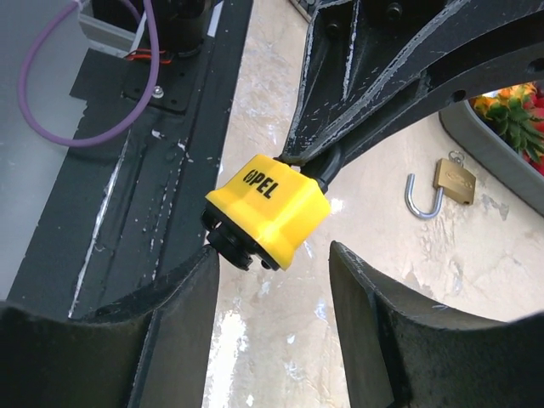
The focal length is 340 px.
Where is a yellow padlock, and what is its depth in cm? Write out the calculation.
Position in the image: (270, 206)
Opposite edges: (226, 258), (294, 170)
Apparent span = √((294 − 226)² + (258 − 170)²) = 111 px
Physical span ≈ 4.6 cm
Distance = focal length × physical span / apparent span = 340 × 4.6 / 111 = 14.1 cm
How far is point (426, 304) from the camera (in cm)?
8.0
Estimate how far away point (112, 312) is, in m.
0.07
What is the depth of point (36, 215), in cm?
29.9
